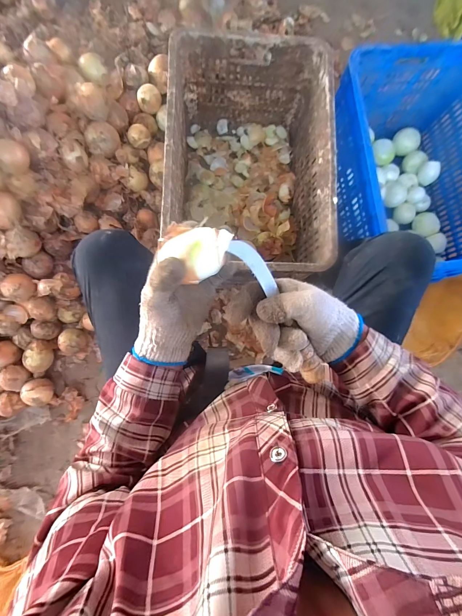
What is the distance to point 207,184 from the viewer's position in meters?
0.87

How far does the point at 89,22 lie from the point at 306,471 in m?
1.30

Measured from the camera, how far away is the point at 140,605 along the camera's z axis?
0.15 metres

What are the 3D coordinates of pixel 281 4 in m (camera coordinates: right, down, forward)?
(0.176, -1.053, 0.995)

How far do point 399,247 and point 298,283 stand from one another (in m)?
0.23

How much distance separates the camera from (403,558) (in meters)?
0.15

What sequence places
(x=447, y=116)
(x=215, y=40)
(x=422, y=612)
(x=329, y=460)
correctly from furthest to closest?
(x=447, y=116) > (x=215, y=40) > (x=329, y=460) > (x=422, y=612)

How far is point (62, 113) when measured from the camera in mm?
701

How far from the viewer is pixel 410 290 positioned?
42.6 centimetres

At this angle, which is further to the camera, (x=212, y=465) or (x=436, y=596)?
(x=212, y=465)

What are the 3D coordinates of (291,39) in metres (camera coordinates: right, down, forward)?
(0.137, -0.608, 0.650)

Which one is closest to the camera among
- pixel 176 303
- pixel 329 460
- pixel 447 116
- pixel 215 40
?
pixel 329 460

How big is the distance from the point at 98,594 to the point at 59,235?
2.472 feet

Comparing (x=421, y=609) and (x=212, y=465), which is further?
(x=212, y=465)

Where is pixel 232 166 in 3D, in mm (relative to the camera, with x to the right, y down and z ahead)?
(6, -436, 885)

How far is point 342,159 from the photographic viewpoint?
2.559 ft

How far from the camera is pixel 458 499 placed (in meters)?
0.19

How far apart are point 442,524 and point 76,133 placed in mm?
921

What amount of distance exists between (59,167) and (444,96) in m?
1.09

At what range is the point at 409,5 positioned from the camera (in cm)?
112.7

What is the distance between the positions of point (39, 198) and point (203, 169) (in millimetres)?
449

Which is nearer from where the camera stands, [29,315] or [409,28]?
[29,315]

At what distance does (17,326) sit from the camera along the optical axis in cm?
75.4
